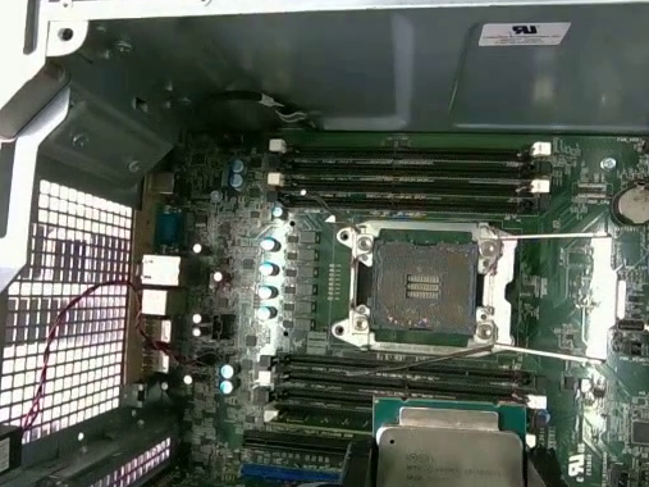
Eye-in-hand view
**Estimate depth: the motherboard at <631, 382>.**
248 mm

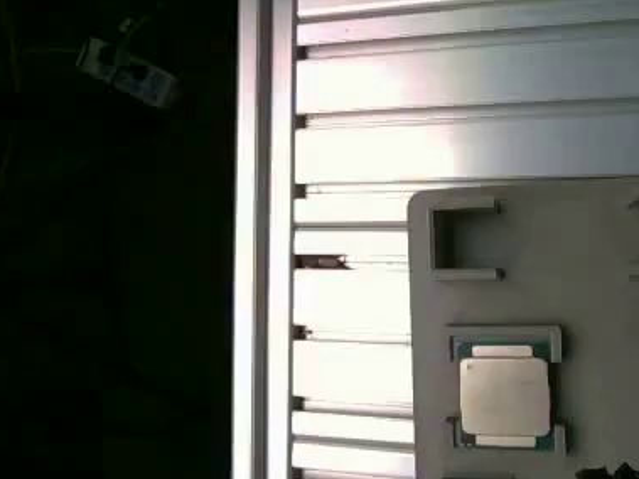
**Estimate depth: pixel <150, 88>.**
1295 mm

